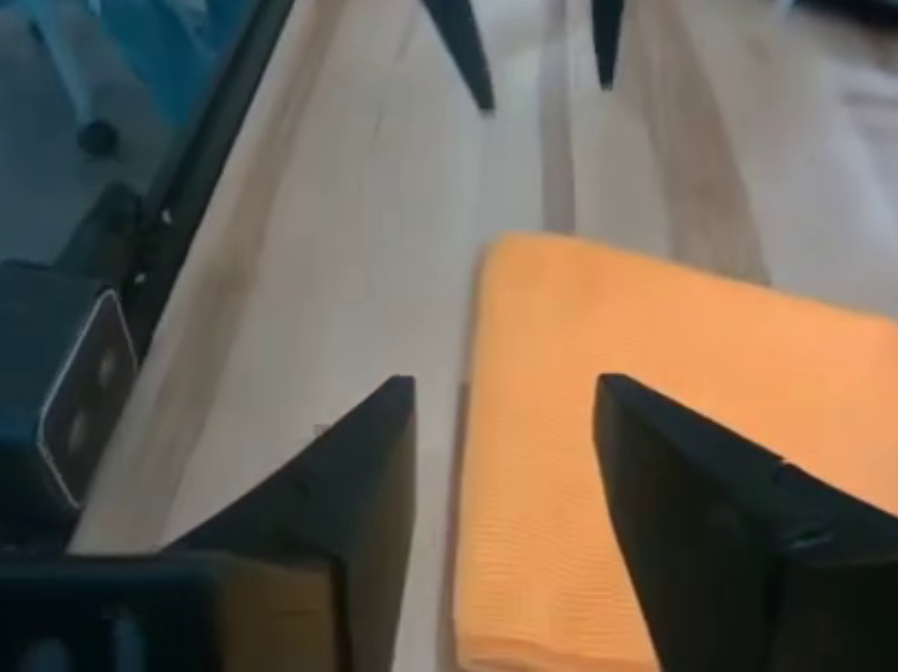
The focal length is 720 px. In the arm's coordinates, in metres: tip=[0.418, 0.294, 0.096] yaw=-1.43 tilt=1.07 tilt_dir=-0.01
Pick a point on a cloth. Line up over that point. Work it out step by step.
Cloth: pixel (846, 387)
Where the gripper would land: (363, 594)
Error right in the image ~ 0.193 m
Error up in the image ~ 0.095 m
Image right, in the arm's axes = (cos(yaw), sin(yaw)) = (cos(-1.43), sin(-1.43)) = (0.140, -0.990)
Image up, in the arm's axes = (-sin(yaw), cos(yaw)) = (0.990, 0.140)
Move = error right * image right + error up * image up = 0.193 * (0.140, -0.990) + 0.095 * (0.990, 0.140) = (0.121, -0.178) m
New position = tip + move = (0.418, 0.294) + (0.121, -0.178) = (0.539, 0.116) m
Length of the move = sqrt(0.121**2 + (-0.178)**2) = 0.215 m
Lined up before moving (within 0.02 m)? 0.215 >= 0.02, so no
